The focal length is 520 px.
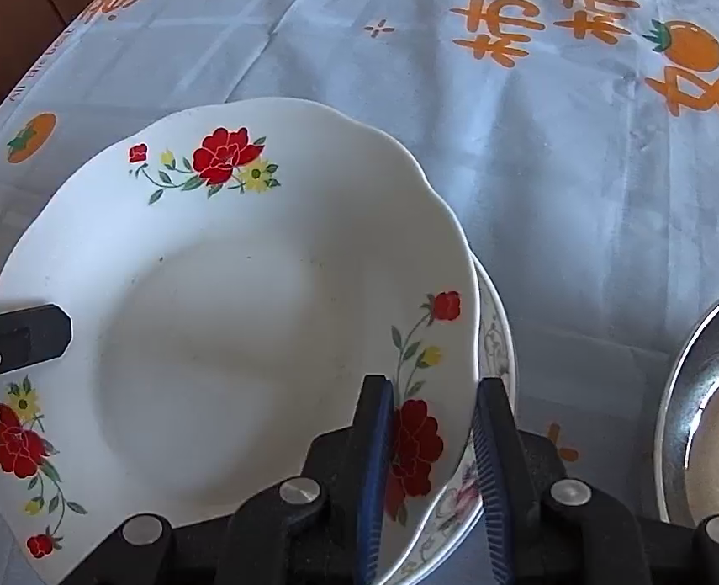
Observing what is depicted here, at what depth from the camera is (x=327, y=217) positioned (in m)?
0.17

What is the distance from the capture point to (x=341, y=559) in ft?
0.23

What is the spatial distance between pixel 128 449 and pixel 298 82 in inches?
9.23

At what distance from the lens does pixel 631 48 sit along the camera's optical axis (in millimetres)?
266

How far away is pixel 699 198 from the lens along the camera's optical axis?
0.21 m

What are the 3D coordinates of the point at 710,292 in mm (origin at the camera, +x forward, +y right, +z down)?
(193, 156, 2)

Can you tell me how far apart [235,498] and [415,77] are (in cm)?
24.3

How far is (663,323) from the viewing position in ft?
0.63

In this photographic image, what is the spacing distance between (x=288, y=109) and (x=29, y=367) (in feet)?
0.43

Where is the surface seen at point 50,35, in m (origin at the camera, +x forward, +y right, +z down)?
(1.617, -1.287, -0.982)

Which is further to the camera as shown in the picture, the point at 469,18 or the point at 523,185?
the point at 469,18

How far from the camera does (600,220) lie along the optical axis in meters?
0.22

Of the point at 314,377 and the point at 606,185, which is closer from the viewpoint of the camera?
the point at 314,377

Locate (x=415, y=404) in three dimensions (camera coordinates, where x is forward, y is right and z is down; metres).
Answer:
(0.125, 0.013, 0.028)

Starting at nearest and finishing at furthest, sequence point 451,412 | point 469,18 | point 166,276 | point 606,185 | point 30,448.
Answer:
point 451,412, point 30,448, point 166,276, point 606,185, point 469,18

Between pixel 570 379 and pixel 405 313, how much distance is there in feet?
0.30

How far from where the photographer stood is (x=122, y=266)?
184mm

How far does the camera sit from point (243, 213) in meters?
0.18

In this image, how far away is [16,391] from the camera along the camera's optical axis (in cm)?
15.2

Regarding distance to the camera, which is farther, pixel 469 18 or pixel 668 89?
pixel 469 18

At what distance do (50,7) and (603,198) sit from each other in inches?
86.20

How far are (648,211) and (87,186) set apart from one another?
9.73 inches

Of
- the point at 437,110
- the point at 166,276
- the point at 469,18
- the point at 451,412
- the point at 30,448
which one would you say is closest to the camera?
the point at 451,412
